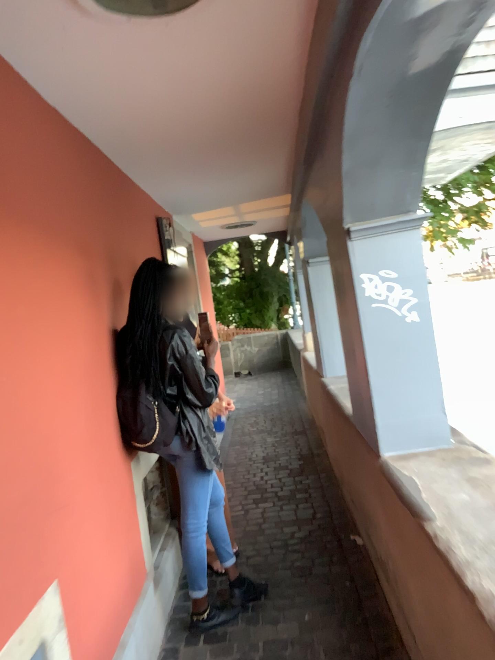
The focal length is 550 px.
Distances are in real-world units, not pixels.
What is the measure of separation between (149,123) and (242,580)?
2.19 meters

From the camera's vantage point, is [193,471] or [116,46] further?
[193,471]

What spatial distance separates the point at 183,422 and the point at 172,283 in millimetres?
612

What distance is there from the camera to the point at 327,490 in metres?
3.88

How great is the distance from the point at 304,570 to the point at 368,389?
3.95 ft

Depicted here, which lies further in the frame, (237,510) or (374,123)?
(237,510)

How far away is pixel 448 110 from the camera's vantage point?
2756 millimetres

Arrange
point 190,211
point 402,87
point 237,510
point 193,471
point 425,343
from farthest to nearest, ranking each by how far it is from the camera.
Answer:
point 190,211 > point 237,510 > point 193,471 > point 425,343 > point 402,87

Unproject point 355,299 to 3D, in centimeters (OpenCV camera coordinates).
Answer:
(42, -9, 211)

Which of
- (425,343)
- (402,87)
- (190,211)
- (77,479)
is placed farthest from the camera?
(190,211)

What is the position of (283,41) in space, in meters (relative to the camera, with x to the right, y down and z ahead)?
(0.12, -0.90, 1.77)

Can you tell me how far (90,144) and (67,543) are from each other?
1.65 metres

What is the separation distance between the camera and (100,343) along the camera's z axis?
7.07 ft

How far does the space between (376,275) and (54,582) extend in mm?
1490

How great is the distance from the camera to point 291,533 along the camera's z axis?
10.6 feet

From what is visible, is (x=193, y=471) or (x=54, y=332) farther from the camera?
(x=193, y=471)

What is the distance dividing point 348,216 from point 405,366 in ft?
2.11

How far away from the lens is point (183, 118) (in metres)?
2.30

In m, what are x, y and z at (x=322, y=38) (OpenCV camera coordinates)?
(0.24, -0.90, 1.76)

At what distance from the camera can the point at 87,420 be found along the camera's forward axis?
1.89 meters

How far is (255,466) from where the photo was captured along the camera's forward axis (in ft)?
15.2

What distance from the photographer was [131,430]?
2.20 m

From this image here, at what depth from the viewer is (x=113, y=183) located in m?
2.72
